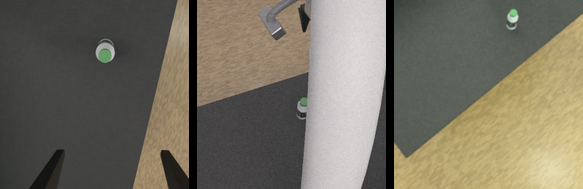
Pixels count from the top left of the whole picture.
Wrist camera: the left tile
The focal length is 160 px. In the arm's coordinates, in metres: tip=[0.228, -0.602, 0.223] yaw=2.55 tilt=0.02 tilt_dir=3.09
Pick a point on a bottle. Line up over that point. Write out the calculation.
Bottle: pixel (105, 51)
Spot straight below the gripper: (110, 56)
Gap right in the image ≈ -0.010 m
Gap up in the image ≈ 0.014 m
Image right, in the arm's axes = (cos(yaw), sin(yaw)) = (cos(2.55), sin(2.55)) = (-0.830, 0.558)
Image up, in the arm's axes = (-sin(yaw), cos(yaw)) = (-0.558, -0.830)
Move = gap right × image right + gap up × image up = -0.010 × (-0.830, 0.558) + 0.014 × (-0.558, -0.830) = (0.000, -0.017) m
New position = tip + move = (0.228, -0.602) + (0.000, -0.017) = (0.228, -0.619) m
Length of the move = √(0.000² + (-0.017)²) = 0.017 m
Lined up to begin with (within 0.02 m)? 0.017 < 0.02, so yes
